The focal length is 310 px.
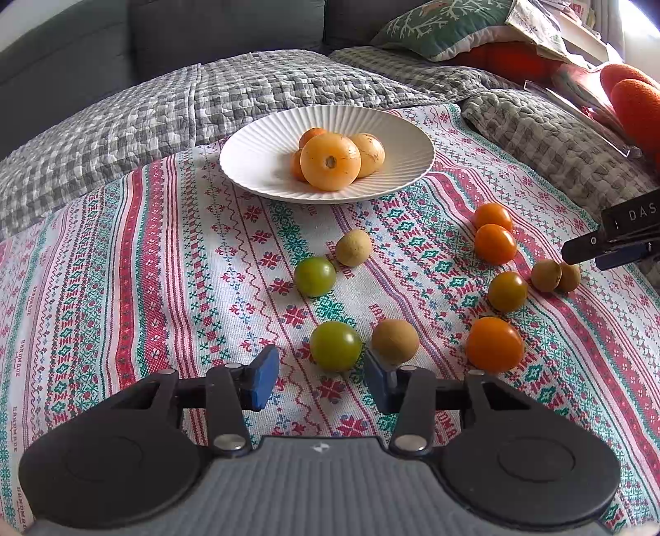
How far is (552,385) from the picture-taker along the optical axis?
0.15 m

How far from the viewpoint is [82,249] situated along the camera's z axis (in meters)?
0.25

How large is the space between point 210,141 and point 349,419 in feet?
1.23

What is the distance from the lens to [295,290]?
216mm

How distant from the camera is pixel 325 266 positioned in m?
0.20

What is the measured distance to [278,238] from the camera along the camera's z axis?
25.0cm

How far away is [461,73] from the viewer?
0.41m

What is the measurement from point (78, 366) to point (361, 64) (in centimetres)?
78.4

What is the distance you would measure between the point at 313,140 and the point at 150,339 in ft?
0.66

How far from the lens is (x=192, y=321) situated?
0.19 metres

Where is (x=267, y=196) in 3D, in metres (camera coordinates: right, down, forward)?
(-0.040, -0.065, 0.223)

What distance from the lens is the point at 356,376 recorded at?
6.78 inches

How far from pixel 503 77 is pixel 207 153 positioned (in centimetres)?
61.5

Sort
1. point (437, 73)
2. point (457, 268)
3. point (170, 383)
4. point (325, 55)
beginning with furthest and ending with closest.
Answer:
point (325, 55), point (437, 73), point (457, 268), point (170, 383)

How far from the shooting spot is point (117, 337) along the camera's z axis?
7.46 inches

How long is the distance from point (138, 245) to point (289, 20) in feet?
2.60

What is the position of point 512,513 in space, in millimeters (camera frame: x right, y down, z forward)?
(34, 41, 34)

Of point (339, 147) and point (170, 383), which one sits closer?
point (170, 383)

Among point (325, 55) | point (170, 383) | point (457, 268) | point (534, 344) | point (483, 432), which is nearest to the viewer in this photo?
point (483, 432)

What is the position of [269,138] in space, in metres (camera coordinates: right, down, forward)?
(-0.058, -0.163, 0.318)

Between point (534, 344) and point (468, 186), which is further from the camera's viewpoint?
point (468, 186)

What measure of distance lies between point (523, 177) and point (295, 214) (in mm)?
274

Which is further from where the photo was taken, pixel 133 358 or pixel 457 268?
pixel 457 268
